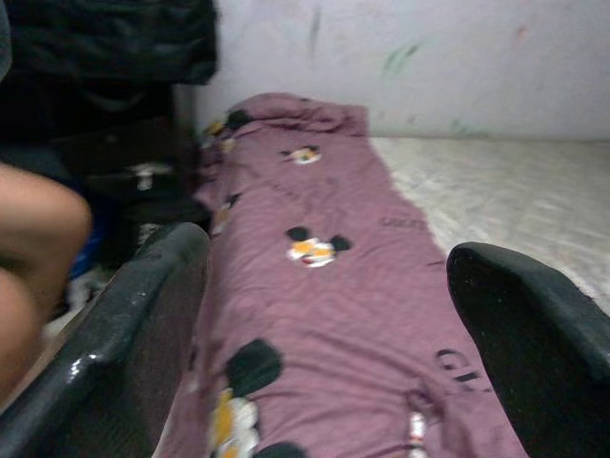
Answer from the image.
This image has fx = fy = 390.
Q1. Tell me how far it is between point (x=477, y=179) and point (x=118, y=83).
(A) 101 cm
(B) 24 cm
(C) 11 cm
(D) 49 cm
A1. (A) 101 cm

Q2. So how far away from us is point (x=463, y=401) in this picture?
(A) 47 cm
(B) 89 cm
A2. (A) 47 cm

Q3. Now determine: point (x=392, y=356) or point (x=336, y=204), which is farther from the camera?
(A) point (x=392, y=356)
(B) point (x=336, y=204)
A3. (B) point (x=336, y=204)

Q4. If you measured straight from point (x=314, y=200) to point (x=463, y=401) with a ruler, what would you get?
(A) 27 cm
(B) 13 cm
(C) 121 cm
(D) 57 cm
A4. (D) 57 cm

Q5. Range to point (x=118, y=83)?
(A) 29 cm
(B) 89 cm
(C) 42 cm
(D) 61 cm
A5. (B) 89 cm

